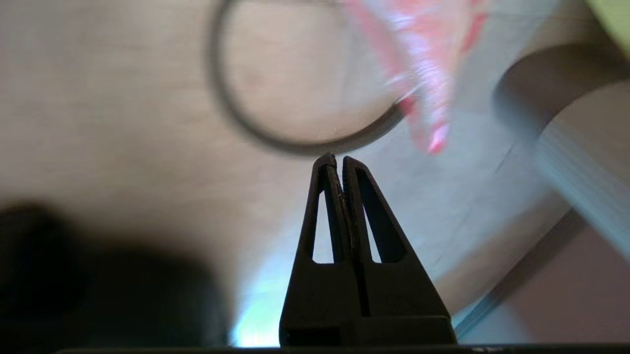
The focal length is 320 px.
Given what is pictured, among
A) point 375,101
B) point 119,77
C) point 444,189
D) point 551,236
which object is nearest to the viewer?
point 119,77

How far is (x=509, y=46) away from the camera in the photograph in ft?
1.276

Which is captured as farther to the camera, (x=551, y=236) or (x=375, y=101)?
(x=551, y=236)

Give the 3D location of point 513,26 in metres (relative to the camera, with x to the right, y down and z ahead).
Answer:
(0.235, -0.181, 0.370)

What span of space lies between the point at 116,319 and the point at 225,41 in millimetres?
398

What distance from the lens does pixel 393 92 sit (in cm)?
41.4

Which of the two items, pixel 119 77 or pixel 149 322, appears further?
pixel 149 322

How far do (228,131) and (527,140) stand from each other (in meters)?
0.378

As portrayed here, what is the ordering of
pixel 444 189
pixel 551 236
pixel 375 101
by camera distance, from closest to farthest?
pixel 375 101 → pixel 444 189 → pixel 551 236

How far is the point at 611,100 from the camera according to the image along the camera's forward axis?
30.4 cm

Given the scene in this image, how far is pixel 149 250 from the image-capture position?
1.719 feet

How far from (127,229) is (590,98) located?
61.8cm

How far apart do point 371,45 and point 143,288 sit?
487 mm

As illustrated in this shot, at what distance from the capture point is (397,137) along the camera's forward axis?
18.33 inches

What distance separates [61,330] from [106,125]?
0.257 metres

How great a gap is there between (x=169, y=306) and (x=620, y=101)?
0.632 meters

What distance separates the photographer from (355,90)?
405mm

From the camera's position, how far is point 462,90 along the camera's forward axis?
425 millimetres

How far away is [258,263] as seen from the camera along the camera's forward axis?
598mm

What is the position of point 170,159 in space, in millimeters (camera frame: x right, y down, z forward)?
(-192, -25, 415)

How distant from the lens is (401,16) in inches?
13.46

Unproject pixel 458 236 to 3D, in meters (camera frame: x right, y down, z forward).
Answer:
(0.306, 0.124, 0.675)

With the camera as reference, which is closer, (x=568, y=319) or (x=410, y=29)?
(x=410, y=29)
